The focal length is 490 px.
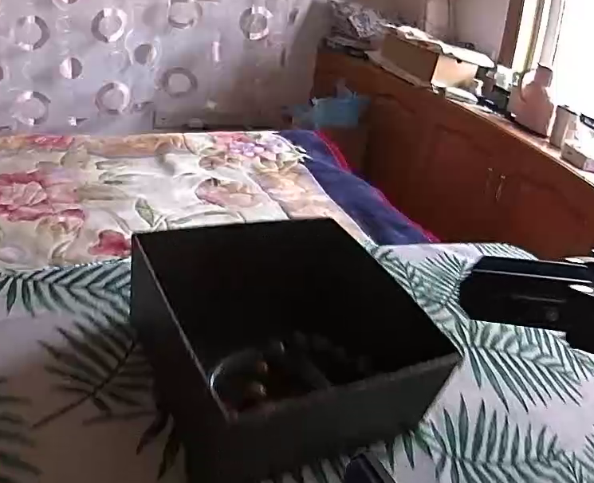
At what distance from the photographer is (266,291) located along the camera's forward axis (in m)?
0.30

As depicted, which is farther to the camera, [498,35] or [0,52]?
[498,35]

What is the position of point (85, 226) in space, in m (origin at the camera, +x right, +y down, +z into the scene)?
(-0.393, -0.035, 0.864)

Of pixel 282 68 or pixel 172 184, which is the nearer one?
pixel 172 184

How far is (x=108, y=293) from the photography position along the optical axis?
0.29 m

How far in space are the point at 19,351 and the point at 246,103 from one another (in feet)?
6.78

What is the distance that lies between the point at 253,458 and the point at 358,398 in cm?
4.9

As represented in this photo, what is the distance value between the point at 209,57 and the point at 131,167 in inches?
40.98

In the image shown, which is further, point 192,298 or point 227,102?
point 227,102

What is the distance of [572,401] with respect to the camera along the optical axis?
1.015 ft

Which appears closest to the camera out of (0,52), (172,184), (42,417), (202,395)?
(202,395)

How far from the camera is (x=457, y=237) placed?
65.36 inches

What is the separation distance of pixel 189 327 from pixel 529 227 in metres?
1.38

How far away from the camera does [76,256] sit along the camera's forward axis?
0.77 metres

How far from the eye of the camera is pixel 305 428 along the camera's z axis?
7.36 inches

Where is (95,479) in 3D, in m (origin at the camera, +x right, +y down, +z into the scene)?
(-0.083, 0.101, 0.178)

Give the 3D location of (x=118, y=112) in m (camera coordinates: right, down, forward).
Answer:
(-0.723, -0.568, 1.943)

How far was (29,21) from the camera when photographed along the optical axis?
1566 millimetres

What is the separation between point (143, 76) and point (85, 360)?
1912 mm

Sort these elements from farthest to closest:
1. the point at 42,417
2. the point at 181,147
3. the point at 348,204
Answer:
the point at 181,147 > the point at 348,204 > the point at 42,417

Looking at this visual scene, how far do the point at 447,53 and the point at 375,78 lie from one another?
0.37m

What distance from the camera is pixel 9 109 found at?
168.6 centimetres

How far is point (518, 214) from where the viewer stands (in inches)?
56.63
